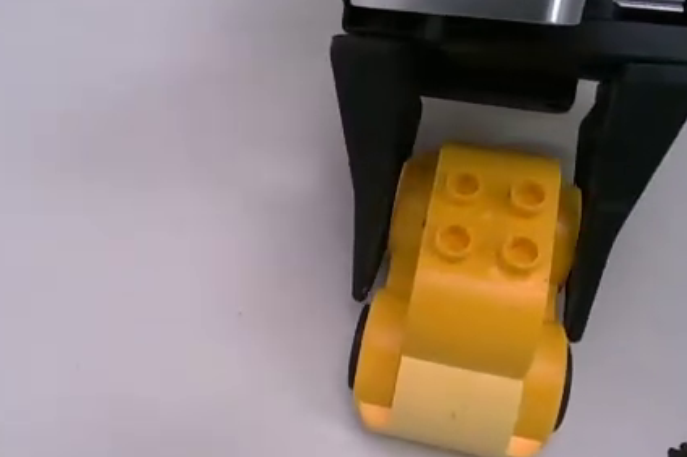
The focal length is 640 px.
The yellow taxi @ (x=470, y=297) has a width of 0.05 m.
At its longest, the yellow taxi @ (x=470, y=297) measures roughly 0.09 m.
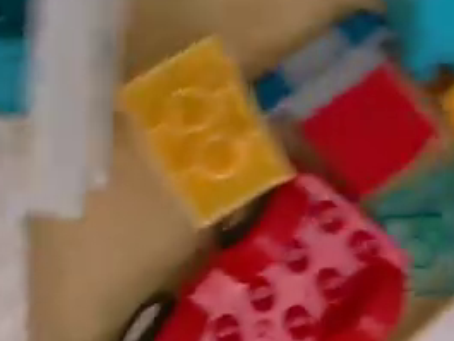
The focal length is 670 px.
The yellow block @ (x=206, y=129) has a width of 0.04 m.
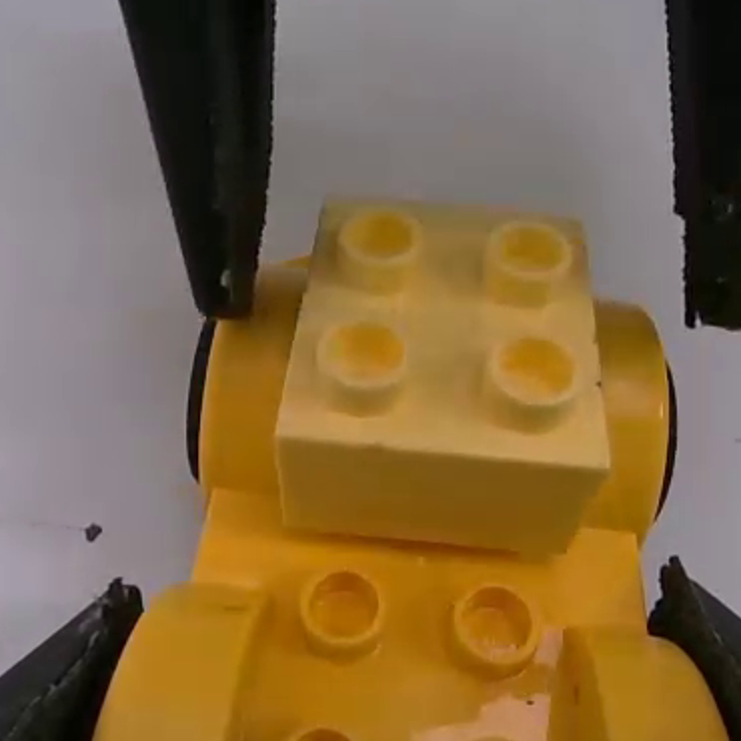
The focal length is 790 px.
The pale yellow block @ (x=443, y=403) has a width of 0.03 m.
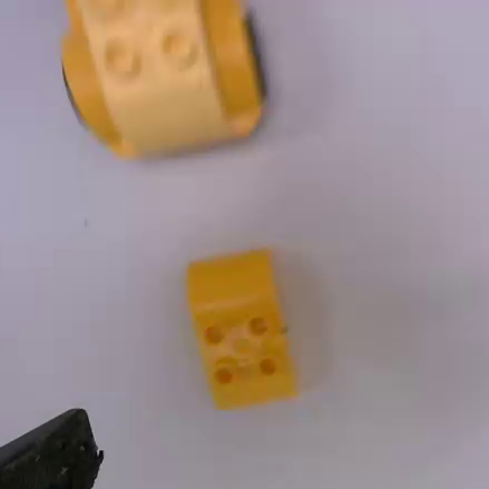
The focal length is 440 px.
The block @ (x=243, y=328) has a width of 0.03 m.
